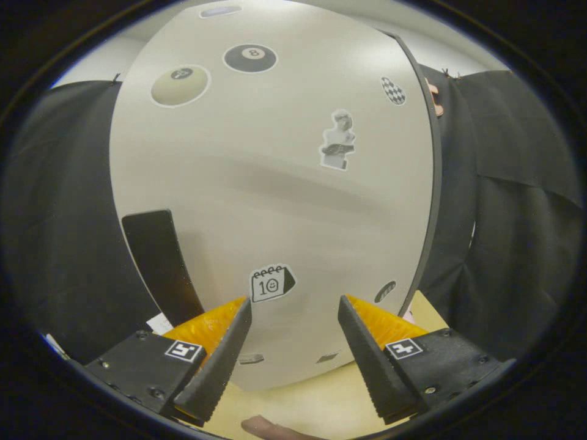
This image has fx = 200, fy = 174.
Quick one: the surface at x=414, y=297 or the surface at x=439, y=319, which is farther out from the camera?
the surface at x=414, y=297
Which is farther from the spot the photo was taken from, the surface at x=419, y=299 or the surface at x=218, y=316?
the surface at x=419, y=299
need distance the surface at x=414, y=297 to the surface at x=385, y=322
I need it in cm.
81.5cm
Can you measure the surface at x=446, y=252 to the surface at x=433, y=256, in cm?
8.4cm
Depth reading at the surface at x=433, y=256, in cm?
78.9cm
Which of these two is further from the camera: the surface at x=446, y=252, the surface at x=385, y=322?
the surface at x=446, y=252
